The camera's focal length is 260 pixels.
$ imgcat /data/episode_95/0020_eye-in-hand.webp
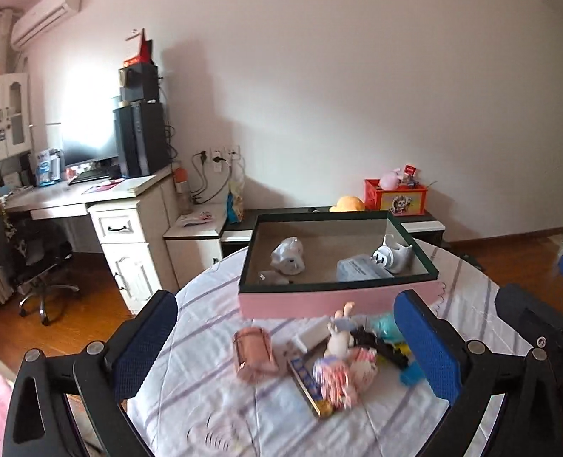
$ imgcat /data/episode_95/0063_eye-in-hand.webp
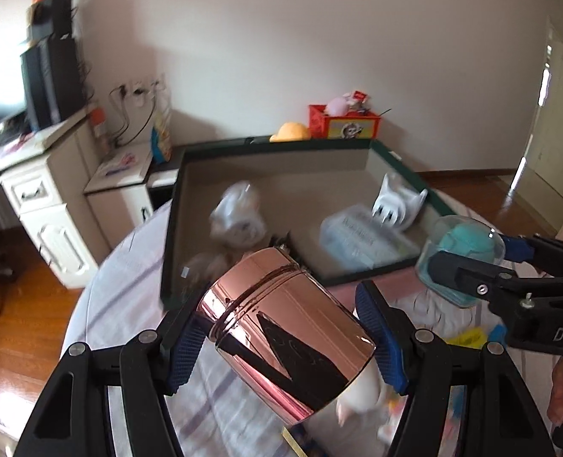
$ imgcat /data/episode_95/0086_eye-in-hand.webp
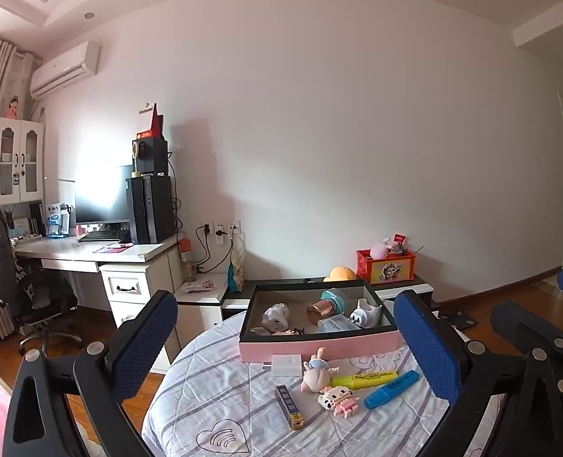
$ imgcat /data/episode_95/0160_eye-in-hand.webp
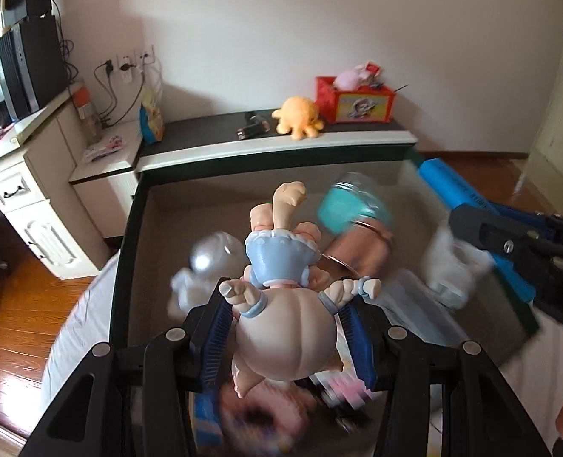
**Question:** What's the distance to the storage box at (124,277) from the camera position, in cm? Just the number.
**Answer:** 15.2

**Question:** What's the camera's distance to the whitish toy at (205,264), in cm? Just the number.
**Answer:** 16.3

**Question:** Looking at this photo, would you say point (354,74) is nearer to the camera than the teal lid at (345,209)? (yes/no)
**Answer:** no

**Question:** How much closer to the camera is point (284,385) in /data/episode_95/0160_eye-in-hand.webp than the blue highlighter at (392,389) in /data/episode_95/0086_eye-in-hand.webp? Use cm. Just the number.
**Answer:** 17.3

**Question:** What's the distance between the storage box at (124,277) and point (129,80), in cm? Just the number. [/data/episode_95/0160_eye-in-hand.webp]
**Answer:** 112.2

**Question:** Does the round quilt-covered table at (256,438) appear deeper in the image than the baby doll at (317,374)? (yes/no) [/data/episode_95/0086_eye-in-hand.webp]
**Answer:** no

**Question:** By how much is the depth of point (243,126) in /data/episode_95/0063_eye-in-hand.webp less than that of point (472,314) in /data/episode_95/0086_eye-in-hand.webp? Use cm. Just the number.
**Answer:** 25.9

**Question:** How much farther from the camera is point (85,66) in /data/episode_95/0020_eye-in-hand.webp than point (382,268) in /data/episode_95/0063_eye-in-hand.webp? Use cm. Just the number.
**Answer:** 97.9

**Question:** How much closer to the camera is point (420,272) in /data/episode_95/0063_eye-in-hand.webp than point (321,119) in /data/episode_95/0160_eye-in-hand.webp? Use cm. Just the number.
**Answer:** 95.7

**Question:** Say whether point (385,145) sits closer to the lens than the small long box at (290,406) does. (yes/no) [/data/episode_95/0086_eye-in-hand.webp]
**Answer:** no

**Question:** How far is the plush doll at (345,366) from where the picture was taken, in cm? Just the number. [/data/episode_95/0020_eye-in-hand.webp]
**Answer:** 21.9

